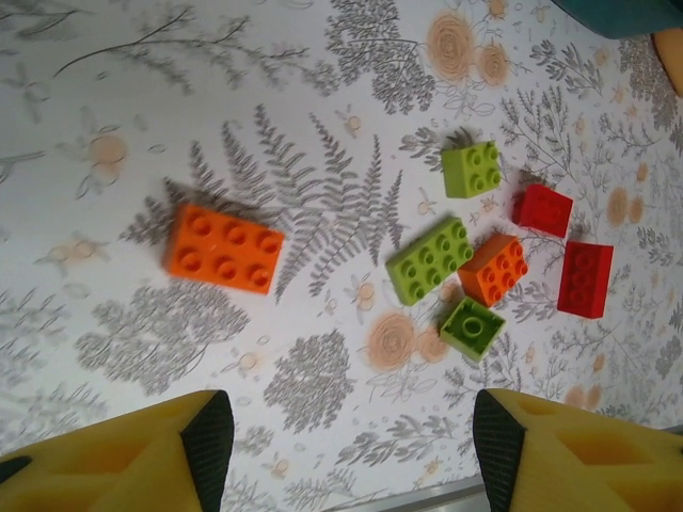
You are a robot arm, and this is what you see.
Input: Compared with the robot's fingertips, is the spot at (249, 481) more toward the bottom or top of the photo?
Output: The spot at (249, 481) is closer to the bottom edge than the robot's fingertips.
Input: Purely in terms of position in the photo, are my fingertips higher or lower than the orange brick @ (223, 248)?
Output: The fingertips are lower in the photo.
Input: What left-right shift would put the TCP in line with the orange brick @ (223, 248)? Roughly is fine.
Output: Roughly 6 cm to the left.
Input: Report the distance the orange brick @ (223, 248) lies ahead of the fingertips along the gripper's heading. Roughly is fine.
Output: About 10 cm, forward only.
